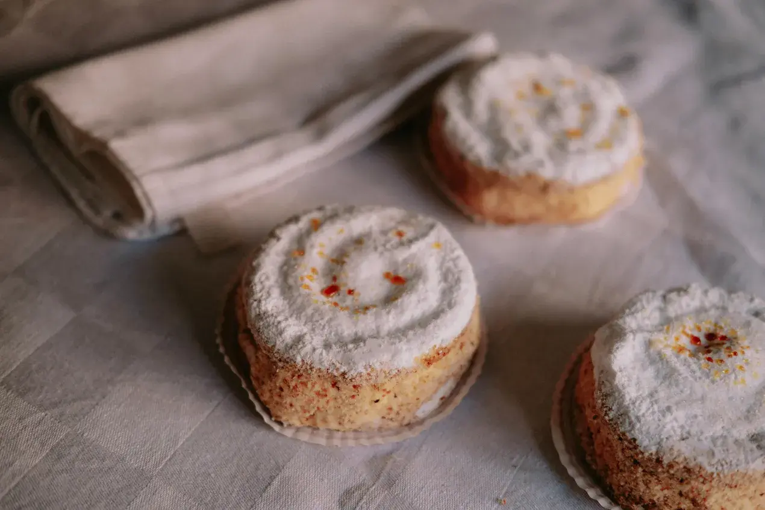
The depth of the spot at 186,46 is 38 centimeters.
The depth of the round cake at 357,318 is 30 centimeters.
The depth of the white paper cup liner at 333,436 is 31 centimeters.
